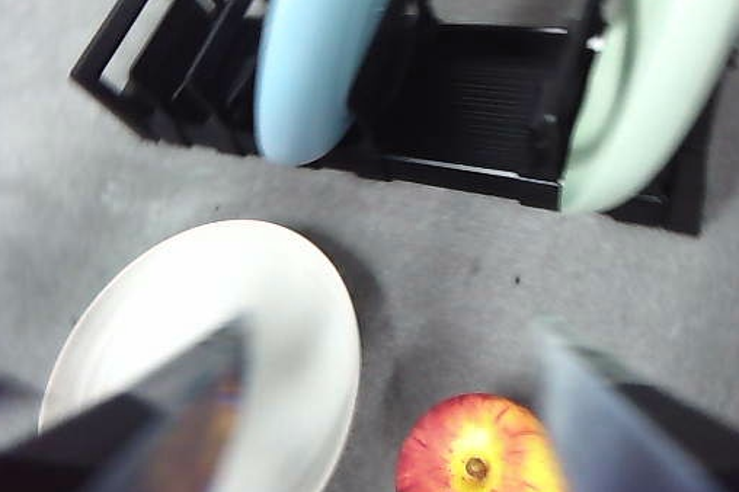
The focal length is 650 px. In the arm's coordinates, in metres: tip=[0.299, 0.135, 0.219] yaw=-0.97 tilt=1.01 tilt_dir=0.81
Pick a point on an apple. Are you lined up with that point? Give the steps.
Apple: at (483, 476)
Spot straight below the gripper: (507, 484)
Offset right in the picture ≈ -0.009 m
Offset up in the picture ≈ 0.004 m
Picture right, in the arm's axes = (cos(yaw), sin(yaw)) = (cos(-0.97), sin(-0.97)) = (0.565, -0.825)
Picture up, in the arm's axes = (-sin(yaw), cos(yaw)) = (0.825, 0.565)
Move = offset right * picture right + offset up * picture up = -0.009 * (0.565, -0.825) + 0.004 * (0.825, 0.565) = (-0.002, 0.010) m
New position = tip + move = (0.299, 0.135) + (-0.002, 0.010) = (0.297, 0.145) m
Distance to move = sqrt((-0.002)^2 + 0.010^2) = 0.010 m
Lined up (within 0.02 m)? 0.010 < 0.02, so yes
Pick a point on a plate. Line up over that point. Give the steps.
Plate: at (272, 309)
Spot straight below the gripper: (507, 484)
Offset right in the picture ≈ -0.137 m
Offset up in the picture ≈ 0.115 m
Picture right, in the arm's axes = (cos(yaw), sin(yaw)) = (cos(-0.97), sin(-0.97)) = (0.565, -0.825)
Picture up, in the arm's axes = (-sin(yaw), cos(yaw)) = (0.825, 0.565)
Move = offset right * picture right + offset up * picture up = -0.137 * (0.565, -0.825) + 0.115 * (0.825, 0.565) = (0.017, 0.178) m
New position = tip + move = (0.299, 0.135) + (0.017, 0.178) = (0.316, 0.313) m
Distance to move = sqrt(0.017^2 + 0.178^2) = 0.179 m
Already lined up (within 0.02 m)? 0.179 >= 0.02, so no
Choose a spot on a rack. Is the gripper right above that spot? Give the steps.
Rack: at (483, 105)
Spot straight below the gripper: (507, 484)
Offset right in the picture ≈ 0.000 m
Offset up in the picture ≈ 0.229 m
Picture right, in the arm's axes = (cos(yaw), sin(yaw)) = (cos(-0.97), sin(-0.97)) = (0.565, -0.825)
Picture up, in the arm's axes = (-sin(yaw), cos(yaw)) = (0.825, 0.565)
Move = offset right * picture right + offset up * picture up = 0.000 * (0.565, -0.825) + 0.229 * (0.825, 0.565) = (0.189, 0.129) m
New position = tip + move = (0.299, 0.135) + (0.189, 0.129) = (0.488, 0.264) m
Distance to move = sqrt(0.189^2 + 0.129^2) = 0.229 m
Lined up (within 0.02 m)? 0.229 >= 0.02, so no
